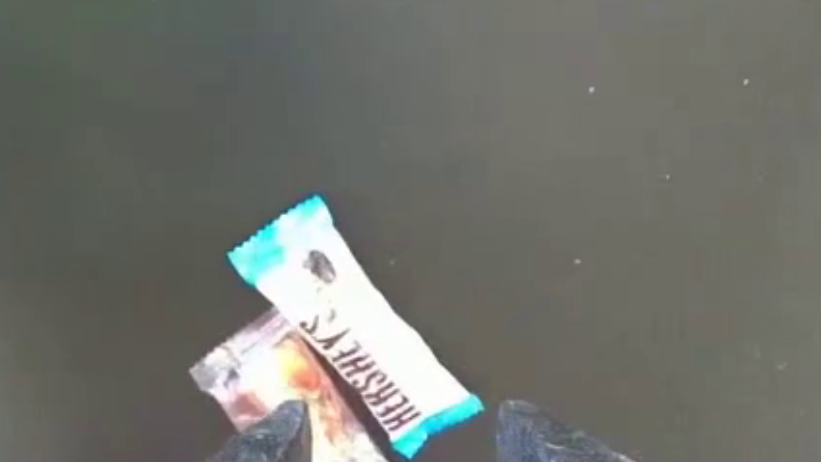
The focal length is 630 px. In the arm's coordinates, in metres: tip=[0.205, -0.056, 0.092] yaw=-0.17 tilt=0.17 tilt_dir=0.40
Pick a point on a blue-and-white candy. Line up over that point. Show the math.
Blue-and-white candy: pixel (354, 350)
Where the gripper would land: (342, 309)
Gap right in the picture ≈ 0.005 m
Gap up in the picture ≈ -0.014 m
Picture right, in the arm's axes = (cos(yaw), sin(yaw)) = (cos(-0.17), sin(-0.17)) = (0.986, -0.169)
Picture up, in the arm's axes = (-sin(yaw), cos(yaw)) = (0.169, 0.986)
Move = gap right × picture right + gap up × picture up = 0.005 × (0.986, -0.169) + (-0.014) × (0.169, 0.986) = (0.003, -0.015) m
New position = tip + move = (0.205, -0.056) + (0.003, -0.015) = (0.208, -0.071) m
Length of the move = √(0.003² + (-0.015)²) = 0.015 m
Lined up before the move (within 0.02 m)? 0.015 < 0.02, so yes
